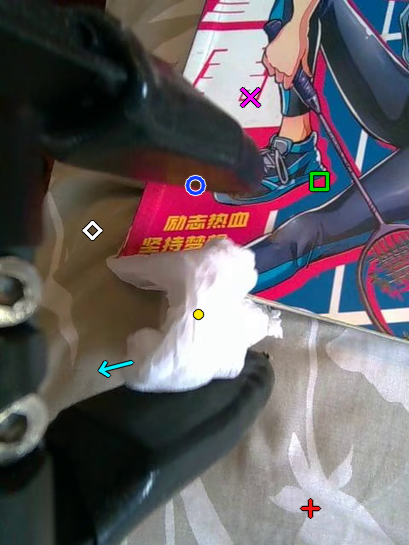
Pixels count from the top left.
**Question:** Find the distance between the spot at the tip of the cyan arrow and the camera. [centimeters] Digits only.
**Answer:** 12.3

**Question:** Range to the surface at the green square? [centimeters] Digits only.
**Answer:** 12.1

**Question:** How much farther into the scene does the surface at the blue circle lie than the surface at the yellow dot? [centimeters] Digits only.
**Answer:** 2.5

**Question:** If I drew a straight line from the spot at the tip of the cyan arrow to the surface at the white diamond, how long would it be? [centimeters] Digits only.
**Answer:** 5.5

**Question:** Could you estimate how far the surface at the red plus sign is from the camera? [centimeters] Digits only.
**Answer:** 11.3

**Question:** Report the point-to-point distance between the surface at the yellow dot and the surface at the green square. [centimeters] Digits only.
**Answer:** 7.7

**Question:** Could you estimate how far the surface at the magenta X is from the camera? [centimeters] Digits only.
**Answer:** 12.8

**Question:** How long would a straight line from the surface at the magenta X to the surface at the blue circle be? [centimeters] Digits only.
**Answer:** 5.6

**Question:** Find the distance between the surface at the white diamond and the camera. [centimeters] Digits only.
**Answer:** 13.7

